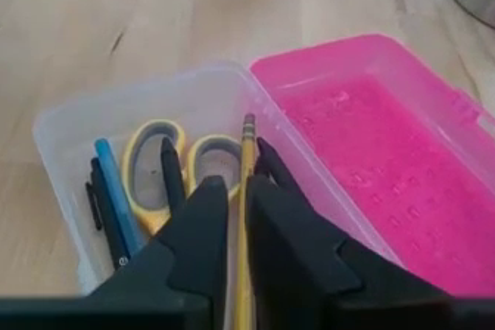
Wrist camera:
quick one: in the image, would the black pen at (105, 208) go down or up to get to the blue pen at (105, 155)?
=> up
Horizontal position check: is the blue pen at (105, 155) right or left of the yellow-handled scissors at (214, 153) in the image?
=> left
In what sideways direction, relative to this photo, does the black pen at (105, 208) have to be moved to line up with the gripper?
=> right
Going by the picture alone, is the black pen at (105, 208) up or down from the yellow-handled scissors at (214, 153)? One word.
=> down
